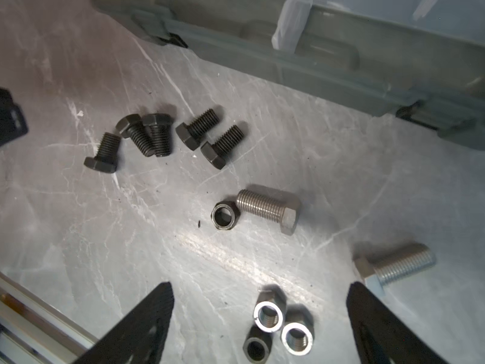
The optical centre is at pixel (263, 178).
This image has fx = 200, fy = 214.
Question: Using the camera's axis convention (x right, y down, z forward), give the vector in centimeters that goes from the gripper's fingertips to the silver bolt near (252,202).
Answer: -0.4, -3.1, 6.3

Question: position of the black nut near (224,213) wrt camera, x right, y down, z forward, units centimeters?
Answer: -3.0, 3.0, 17.8

